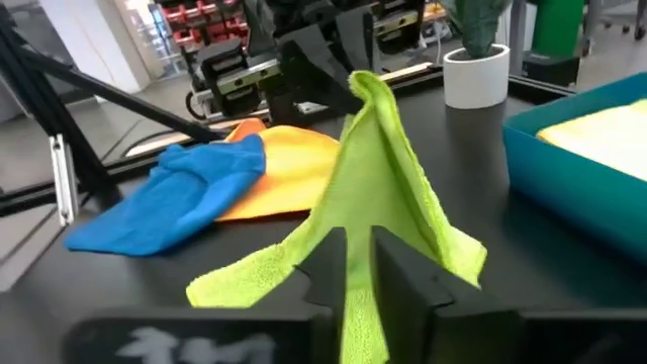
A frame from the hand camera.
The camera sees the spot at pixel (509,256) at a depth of 0.25 m.
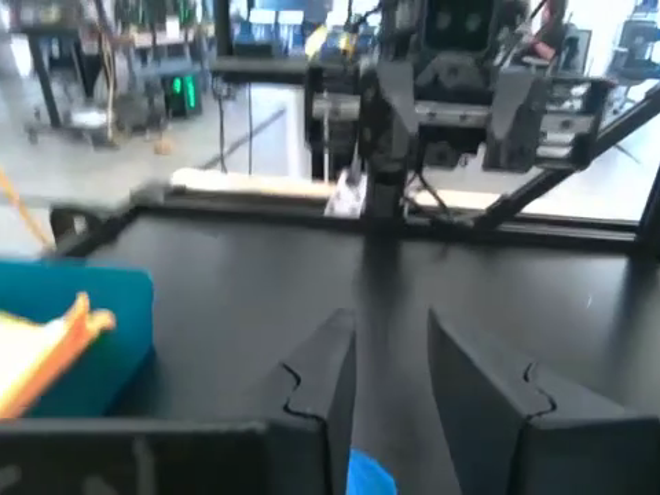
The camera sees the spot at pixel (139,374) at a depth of 0.38 m.
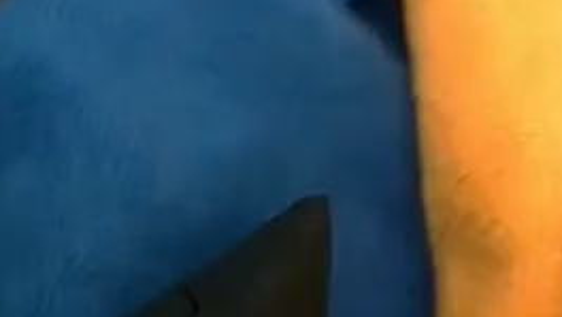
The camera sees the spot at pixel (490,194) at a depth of 0.11 m.
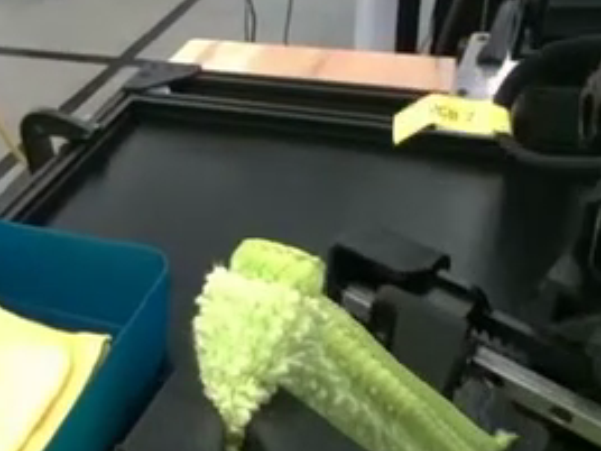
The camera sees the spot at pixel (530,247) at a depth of 0.53 m.
